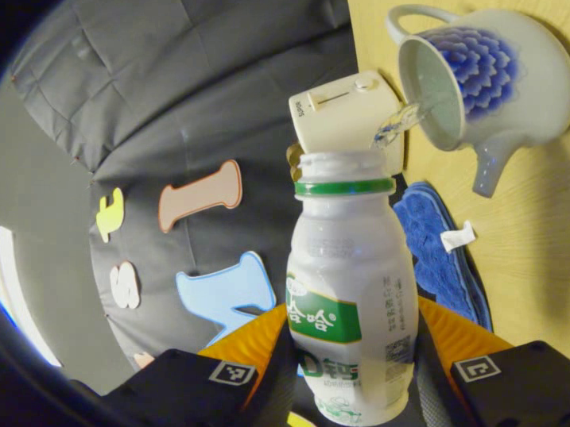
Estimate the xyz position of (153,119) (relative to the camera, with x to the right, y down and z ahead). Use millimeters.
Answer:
(-449, -322, 702)

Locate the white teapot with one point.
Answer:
(517, 89)

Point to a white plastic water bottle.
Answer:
(349, 275)

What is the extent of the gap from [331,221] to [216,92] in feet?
2.374

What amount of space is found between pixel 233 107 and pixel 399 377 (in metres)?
0.778

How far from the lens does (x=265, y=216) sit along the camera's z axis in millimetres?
612

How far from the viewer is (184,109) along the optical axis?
2.276 feet

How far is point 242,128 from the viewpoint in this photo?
716mm

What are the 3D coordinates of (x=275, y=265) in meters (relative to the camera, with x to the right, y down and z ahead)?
(-0.025, 0.134, 0.570)

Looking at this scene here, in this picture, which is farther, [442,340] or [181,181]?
[181,181]

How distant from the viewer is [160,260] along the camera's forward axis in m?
0.711

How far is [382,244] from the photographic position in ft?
0.281

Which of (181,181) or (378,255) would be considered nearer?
(378,255)

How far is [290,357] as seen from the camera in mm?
97

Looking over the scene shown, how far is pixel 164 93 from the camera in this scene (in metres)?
0.620

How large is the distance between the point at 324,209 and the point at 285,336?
70 millimetres

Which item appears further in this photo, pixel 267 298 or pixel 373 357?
pixel 267 298

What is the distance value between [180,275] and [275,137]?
51.1 centimetres

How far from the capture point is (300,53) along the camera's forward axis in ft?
1.817
